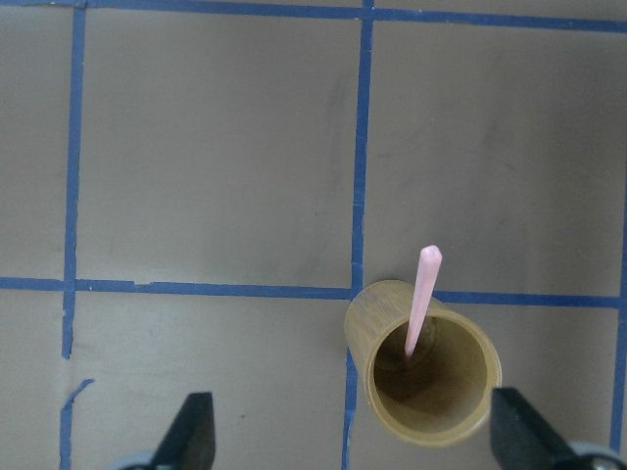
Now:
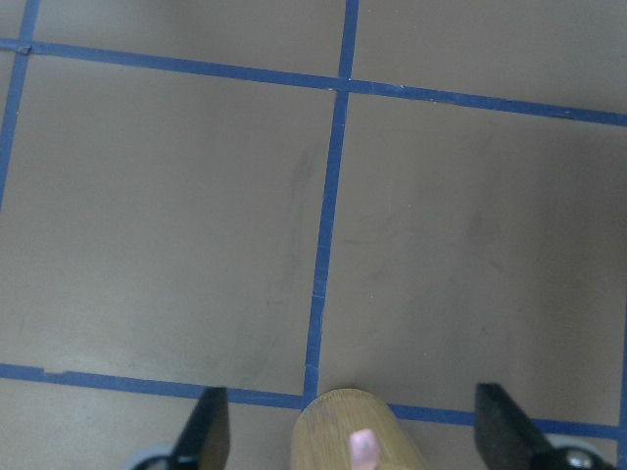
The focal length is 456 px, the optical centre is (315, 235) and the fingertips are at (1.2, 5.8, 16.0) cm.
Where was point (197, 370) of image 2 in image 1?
[261, 274]
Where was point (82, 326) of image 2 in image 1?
[163, 244]
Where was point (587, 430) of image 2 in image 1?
[592, 301]
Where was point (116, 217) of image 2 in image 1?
[179, 150]
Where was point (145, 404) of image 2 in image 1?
[222, 304]
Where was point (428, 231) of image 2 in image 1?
[450, 141]
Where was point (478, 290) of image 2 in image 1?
[496, 189]
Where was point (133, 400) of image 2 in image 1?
[212, 302]
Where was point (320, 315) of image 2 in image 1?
[361, 221]
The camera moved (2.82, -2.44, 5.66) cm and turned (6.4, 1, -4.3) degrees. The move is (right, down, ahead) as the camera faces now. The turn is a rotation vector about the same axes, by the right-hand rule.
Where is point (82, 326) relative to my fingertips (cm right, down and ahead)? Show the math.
Same point in image 1: (163, 244)
Lens distortion: small
With the camera's turn undone = (163, 244) rotated by (-6.4, -1, 4.3) degrees = (151, 284)
Shift in x = 151 − 82 = 69 px
Pixels from centre = 151 − 315 = -164 px
Depth = (focal length × move right − pixels from centre × move ahead) / shift = (456 × 2.82 − (-164) × 5.66) / 69 = (1285.92 − (-928.24)) / 69 = 2214.16 / 69 = 32.1 cm
Right of the camera = (x − centre x) × depth / focal length = (82 − 315) × 32.1 / 456 = -16.4 cm
Down from the camera = (y − centre y) × depth / focal length = (326 − 235) × 32.1 / 456 = 6.4 cm
From the fingertips = (right, down, depth) − fingertips = (-16.4, 6.4, 32.1) − (1.2, 5.8, 16.0) = (-17.6, 0.6, 16.1) cm
Between the fingers? no
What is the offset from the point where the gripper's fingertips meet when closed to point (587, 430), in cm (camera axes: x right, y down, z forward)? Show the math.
Same point in image 1: (592, 301)
Lens distortion: small
With the camera's turn undone = (592, 301) rotated by (-6.4, -1, 4.3) degrees = (580, 374)
Shift in y = 374 − 430 = -56 px
Pixels from centre = 374 − 235 = 139 px
Depth = (focal length × move down − pixels from centre × move ahead) / shift = (456 × (-2.44) − 139 × 5.66) / (-56) = (-1112.64 − 786.74) / (-56) = -1899.38 / (-56) = 33.9 cm
Right of the camera = (x − centre x) × depth / focal length = (587 − 315) × 33.9 / 456 = 20.2 cm
Down from the camera = (y − centre y) × depth / focal length = (430 − 235) × 33.9 / 456 = 14.5 cm
From the fingertips = (right, down, depth) − fingertips = (20.2, 14.5, 33.9) − (1.2, 5.8, 16.0) = (19.0, 8.7, 17.9) cm
Between the fingers? no
